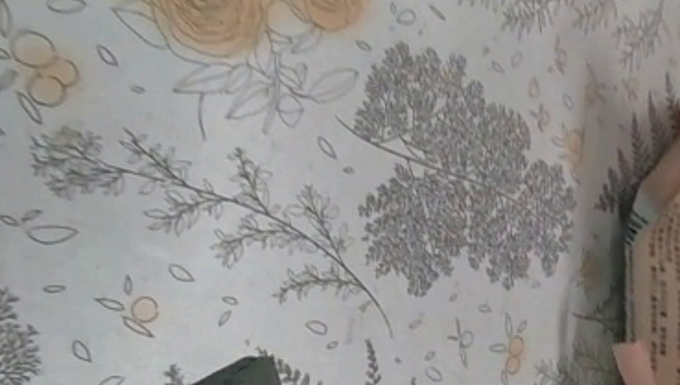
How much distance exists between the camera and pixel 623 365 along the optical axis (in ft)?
1.074

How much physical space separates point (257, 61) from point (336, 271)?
72mm

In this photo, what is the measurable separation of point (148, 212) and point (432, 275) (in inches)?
4.34

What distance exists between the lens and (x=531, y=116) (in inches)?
12.90

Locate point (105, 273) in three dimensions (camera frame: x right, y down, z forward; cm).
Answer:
(-6.1, 2.2, 22.8)

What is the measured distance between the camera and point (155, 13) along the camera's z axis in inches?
9.20

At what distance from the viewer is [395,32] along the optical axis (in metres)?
0.283

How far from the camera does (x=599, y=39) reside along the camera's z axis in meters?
0.353

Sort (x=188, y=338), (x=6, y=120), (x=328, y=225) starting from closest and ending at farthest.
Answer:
1. (x=6, y=120)
2. (x=188, y=338)
3. (x=328, y=225)

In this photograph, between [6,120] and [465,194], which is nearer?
[6,120]

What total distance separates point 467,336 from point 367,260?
0.061 m

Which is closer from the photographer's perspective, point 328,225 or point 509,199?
point 328,225

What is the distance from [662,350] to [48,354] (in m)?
0.231

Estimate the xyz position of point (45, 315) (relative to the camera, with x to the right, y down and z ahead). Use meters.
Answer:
(-0.073, 0.032, 0.219)

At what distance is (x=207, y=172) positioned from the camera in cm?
24.3

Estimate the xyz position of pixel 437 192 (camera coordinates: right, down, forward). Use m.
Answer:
(0.037, 0.000, 0.298)

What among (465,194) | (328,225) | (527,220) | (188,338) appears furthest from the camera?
(527,220)

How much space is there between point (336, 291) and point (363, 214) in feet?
0.093

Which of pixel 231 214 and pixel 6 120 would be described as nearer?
pixel 6 120

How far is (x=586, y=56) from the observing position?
1.145ft

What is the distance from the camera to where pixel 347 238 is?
274 mm

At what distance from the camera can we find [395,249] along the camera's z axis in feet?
0.941

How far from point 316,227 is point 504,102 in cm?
10.1
